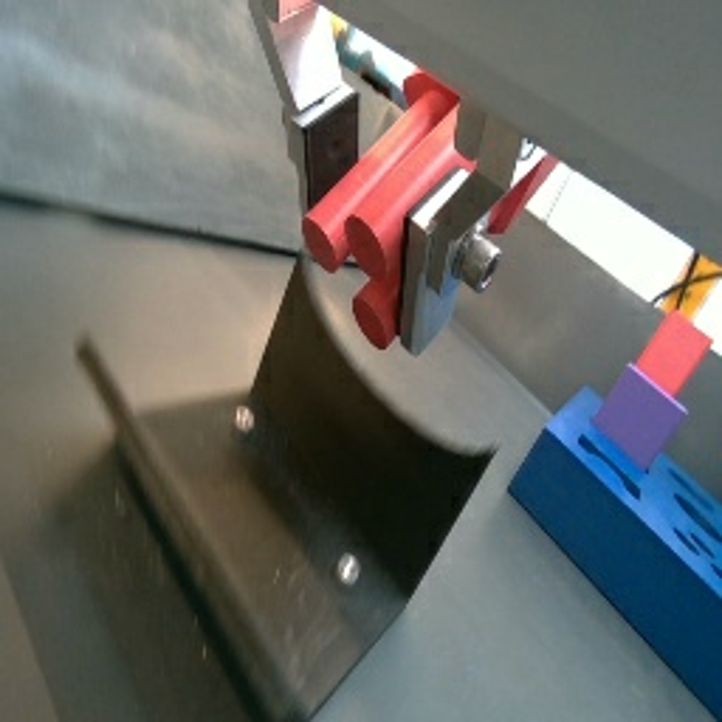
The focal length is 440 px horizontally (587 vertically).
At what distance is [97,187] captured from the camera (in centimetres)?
29.6

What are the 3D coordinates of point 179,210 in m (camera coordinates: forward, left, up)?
(0.346, 0.137, 0.089)

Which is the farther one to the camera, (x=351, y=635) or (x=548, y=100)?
(x=351, y=635)

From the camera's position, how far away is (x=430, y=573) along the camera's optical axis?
9.08 inches

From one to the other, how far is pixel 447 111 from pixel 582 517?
263 mm

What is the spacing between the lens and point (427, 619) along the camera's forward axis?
20.7 centimetres

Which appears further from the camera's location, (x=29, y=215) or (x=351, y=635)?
(x=29, y=215)

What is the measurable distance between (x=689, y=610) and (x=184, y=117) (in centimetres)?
45.5

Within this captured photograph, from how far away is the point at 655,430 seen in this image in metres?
0.376

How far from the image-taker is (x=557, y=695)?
0.216m

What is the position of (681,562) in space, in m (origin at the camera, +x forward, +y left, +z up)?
(0.282, -0.213, -0.098)

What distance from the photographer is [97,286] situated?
25.0cm

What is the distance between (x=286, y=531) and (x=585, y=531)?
0.768ft

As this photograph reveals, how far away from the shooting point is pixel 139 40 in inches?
13.22

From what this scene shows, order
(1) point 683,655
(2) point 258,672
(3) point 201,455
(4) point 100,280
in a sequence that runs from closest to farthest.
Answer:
(2) point 258,672, (3) point 201,455, (4) point 100,280, (1) point 683,655

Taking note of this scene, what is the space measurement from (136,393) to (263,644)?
0.113 metres

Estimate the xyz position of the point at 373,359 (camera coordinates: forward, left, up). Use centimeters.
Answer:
(38.4, -1.8, 0.1)

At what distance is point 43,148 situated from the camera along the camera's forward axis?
272 mm

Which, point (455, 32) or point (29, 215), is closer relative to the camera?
point (455, 32)

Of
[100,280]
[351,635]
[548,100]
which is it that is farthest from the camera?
[100,280]

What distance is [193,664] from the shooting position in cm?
14.1

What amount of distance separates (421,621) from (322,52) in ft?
0.594
